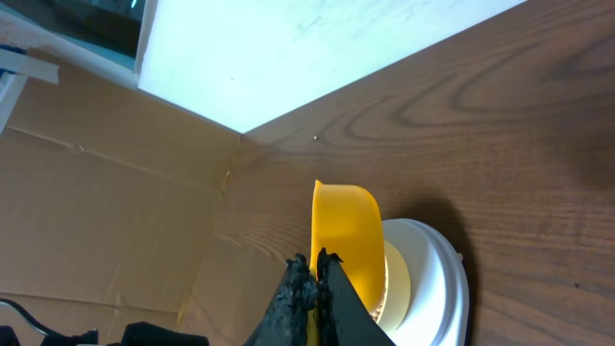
Find which of the spot at (38,20) and the spot at (494,169) lies farther from the camera.
(a) the spot at (38,20)
(b) the spot at (494,169)

a

Calculate the distance from the spot at (188,34) to the spot at (208,144).
(a) 94.5 cm
(b) 392.5 cm
(c) 46.3 cm
(d) 192.5 cm

c

i need the depth for the spot at (188,34)
(a) 59.6 cm
(b) 38.6 cm

a

What is the true 3D distance from the spot at (234,175) to the spot at (196,263)?
(a) 176.8 cm
(b) 54.2 cm
(c) 30.0 cm
(d) 97.9 cm

c

How much distance lies between the spot at (38,20) and the spot at (307,156), point to point?
(a) 148.3 cm
(b) 79.8 cm

b

